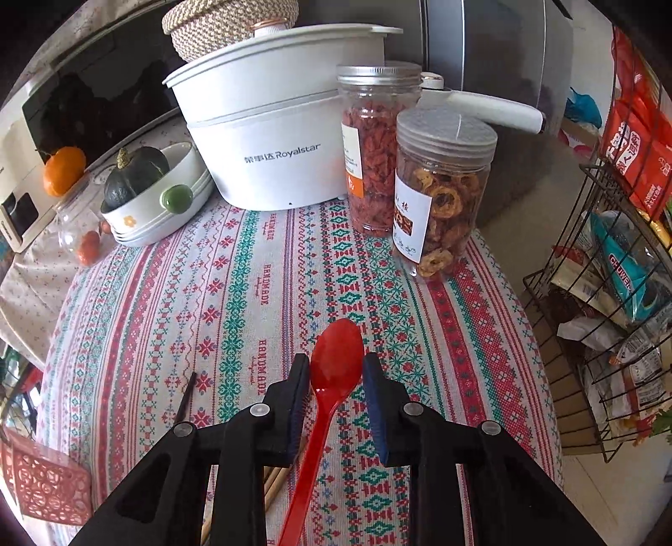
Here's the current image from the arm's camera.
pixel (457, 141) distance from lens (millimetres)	100
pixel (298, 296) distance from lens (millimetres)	196
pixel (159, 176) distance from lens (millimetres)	229
